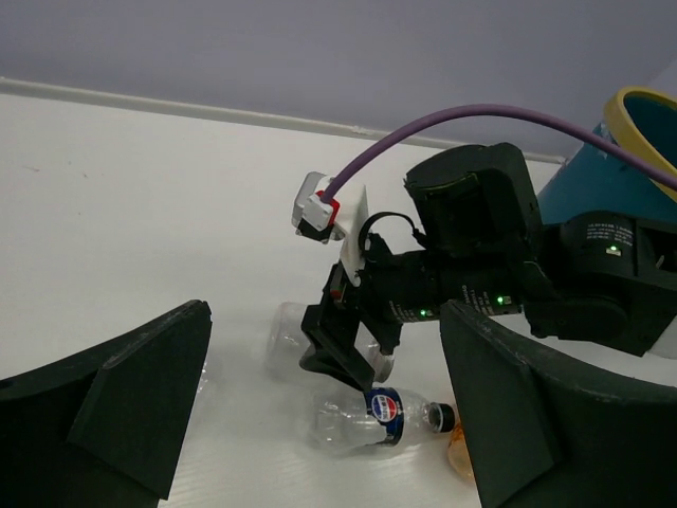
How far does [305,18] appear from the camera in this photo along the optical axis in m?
0.58

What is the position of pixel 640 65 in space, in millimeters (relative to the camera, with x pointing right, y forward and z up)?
(566, 775, 369)

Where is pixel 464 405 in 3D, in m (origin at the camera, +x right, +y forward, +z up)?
(0.037, 0.124, -0.044)

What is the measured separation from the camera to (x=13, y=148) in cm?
48.9

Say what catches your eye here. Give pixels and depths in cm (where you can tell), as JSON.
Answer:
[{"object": "bin", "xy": [635, 116]}, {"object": "table", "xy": [127, 191], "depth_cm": 50.6}]

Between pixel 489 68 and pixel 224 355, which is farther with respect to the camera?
pixel 489 68

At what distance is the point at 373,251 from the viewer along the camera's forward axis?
329 mm

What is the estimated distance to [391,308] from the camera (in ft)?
1.04

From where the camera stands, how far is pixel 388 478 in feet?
1.35

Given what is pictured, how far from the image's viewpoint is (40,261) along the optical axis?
422 mm

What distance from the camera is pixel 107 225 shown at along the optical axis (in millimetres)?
470

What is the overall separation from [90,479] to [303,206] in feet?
0.71

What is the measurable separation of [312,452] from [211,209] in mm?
317

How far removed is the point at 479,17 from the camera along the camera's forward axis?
24.91 inches

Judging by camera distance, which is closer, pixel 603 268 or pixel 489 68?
pixel 603 268

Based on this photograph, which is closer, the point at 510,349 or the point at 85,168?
the point at 510,349

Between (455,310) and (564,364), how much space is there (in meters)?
0.05

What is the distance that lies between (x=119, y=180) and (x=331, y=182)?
359 millimetres
